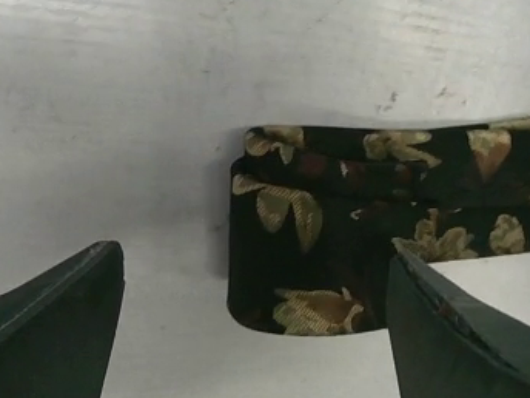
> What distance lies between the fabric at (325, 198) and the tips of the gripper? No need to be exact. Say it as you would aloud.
four centimetres
